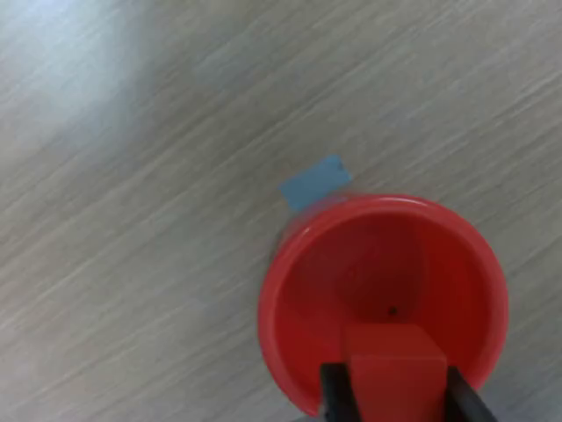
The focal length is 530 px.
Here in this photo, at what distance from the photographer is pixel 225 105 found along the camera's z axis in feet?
0.85

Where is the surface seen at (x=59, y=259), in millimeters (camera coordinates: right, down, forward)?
(-110, 23, 269)

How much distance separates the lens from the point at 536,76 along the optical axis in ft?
0.87

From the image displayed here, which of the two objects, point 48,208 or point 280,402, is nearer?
point 48,208

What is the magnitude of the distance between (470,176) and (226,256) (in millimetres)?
130

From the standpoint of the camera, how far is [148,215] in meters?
0.27

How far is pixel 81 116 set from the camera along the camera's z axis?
0.846 ft

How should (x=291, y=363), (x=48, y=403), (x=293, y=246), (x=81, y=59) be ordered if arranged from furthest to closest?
(x=48, y=403), (x=81, y=59), (x=291, y=363), (x=293, y=246)

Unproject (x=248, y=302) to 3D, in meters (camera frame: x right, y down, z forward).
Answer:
(-0.016, 0.047, 0.278)

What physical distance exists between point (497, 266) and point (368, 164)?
0.09m

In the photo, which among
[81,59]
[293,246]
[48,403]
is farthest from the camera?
[48,403]

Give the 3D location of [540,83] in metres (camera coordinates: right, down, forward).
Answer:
(0.128, -0.064, 0.267)

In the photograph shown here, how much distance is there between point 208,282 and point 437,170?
0.424 ft

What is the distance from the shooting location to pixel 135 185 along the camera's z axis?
0.27m

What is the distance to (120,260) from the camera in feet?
0.89

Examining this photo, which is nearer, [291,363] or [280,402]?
[291,363]

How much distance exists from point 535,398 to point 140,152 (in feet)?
0.81

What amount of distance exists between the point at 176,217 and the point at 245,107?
6.4cm

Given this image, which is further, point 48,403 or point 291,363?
point 48,403

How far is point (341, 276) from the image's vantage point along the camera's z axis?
0.889ft

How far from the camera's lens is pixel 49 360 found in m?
0.28

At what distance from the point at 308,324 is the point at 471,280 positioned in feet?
0.28

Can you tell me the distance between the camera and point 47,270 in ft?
0.89
